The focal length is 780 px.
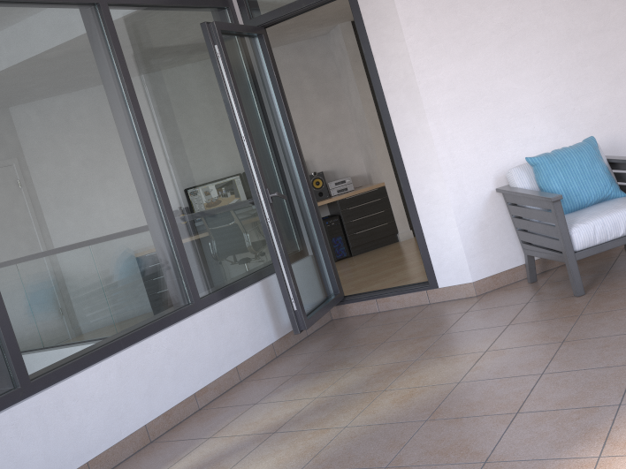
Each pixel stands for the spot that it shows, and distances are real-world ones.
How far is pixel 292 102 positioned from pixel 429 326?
18.2 ft

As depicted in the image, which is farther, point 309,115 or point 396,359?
point 309,115

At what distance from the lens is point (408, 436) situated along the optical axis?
3.15m

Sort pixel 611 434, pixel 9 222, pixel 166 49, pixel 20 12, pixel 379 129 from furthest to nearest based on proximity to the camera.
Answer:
1. pixel 379 129
2. pixel 166 49
3. pixel 20 12
4. pixel 9 222
5. pixel 611 434

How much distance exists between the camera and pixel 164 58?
16.0 ft

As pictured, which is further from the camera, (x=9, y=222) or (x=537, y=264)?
(x=537, y=264)

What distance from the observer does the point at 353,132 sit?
9.92m

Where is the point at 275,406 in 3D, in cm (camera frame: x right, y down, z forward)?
(-19, 89, 409)

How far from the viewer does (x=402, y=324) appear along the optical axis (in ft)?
16.4

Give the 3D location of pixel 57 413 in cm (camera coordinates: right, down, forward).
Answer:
(-118, 83, 371)

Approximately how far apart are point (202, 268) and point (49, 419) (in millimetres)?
1406

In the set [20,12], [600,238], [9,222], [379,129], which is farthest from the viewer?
[379,129]

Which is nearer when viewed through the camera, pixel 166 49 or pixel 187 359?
pixel 187 359

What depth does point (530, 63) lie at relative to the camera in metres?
5.17

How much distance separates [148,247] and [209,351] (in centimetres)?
70

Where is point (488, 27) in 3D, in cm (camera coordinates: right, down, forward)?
(116, -136, 509)

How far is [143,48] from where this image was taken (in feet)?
15.6

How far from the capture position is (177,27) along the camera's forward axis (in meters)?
5.04

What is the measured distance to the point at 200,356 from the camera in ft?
15.0

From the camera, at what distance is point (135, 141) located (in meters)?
4.55

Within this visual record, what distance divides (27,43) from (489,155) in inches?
112

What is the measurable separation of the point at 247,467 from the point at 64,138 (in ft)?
6.40

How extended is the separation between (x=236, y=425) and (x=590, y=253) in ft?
7.13
